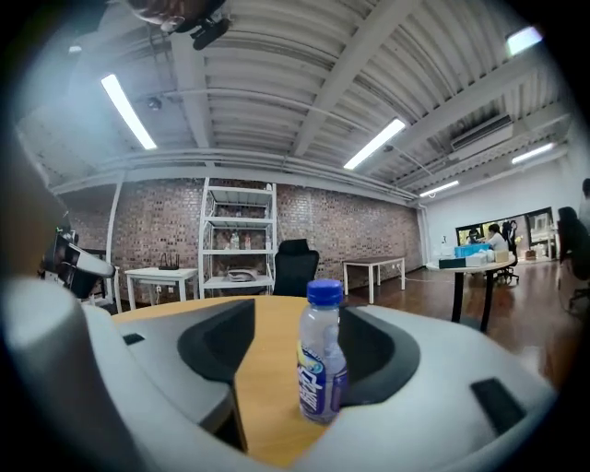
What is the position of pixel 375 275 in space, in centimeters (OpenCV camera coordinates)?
(207.4, 103.9, 323.1)

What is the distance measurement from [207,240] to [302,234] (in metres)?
1.687

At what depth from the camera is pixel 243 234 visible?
91.29 inches

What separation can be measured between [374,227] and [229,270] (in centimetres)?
353.0

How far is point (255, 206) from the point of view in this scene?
2.441 m

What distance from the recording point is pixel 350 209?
3.219m

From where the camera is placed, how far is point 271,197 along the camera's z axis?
209.9 centimetres

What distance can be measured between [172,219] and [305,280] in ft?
8.026

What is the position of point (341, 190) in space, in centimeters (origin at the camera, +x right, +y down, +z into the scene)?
(111.6, -106.1, 316.9)

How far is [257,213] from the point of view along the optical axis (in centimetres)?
245.5

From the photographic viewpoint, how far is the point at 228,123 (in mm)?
1757

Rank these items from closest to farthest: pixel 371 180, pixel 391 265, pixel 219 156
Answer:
1. pixel 219 156
2. pixel 371 180
3. pixel 391 265

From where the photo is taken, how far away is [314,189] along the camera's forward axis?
294.5 centimetres

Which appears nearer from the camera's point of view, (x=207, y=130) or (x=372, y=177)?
(x=207, y=130)

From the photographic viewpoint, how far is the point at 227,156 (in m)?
2.046

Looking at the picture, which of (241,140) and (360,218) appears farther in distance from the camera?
(360,218)

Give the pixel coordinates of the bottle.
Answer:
(322, 363)

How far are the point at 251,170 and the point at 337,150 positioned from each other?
5.899 ft
